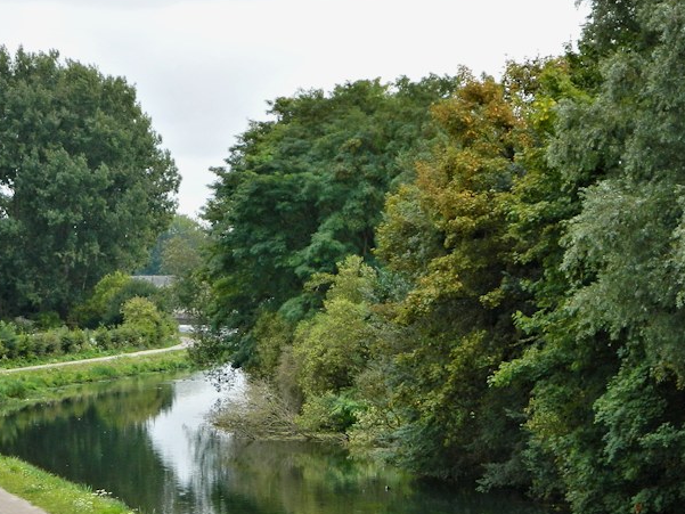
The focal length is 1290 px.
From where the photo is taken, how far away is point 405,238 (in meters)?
32.8

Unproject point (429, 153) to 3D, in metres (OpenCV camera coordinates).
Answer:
(2.69, -3.22, 40.71)

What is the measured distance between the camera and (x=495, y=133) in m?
31.0

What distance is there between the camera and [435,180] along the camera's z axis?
31.3 meters

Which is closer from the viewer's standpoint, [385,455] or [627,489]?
[627,489]

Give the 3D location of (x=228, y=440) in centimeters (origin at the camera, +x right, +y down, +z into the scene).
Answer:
(-394, 635, 4446)

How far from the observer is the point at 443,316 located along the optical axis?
30.9 meters

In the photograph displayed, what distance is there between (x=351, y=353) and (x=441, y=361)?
11.5 m

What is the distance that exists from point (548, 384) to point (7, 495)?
11.5 meters

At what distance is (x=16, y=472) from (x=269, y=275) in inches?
909

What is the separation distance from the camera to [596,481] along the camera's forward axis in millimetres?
25504

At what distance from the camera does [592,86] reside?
91.3 ft

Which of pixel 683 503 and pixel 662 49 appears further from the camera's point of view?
pixel 683 503

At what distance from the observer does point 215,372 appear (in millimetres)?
61094

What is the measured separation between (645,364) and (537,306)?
15.5ft

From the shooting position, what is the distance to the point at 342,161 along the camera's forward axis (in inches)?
1980

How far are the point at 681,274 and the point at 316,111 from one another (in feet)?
120

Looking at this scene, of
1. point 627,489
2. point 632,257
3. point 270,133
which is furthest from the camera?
point 270,133

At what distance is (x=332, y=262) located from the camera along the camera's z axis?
162 ft

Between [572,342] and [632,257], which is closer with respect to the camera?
[632,257]

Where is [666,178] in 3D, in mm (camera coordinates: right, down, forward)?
(5228, -1263, 21292)

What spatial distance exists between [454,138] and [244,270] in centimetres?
2146

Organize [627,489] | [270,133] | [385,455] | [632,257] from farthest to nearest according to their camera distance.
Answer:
1. [270,133]
2. [385,455]
3. [627,489]
4. [632,257]
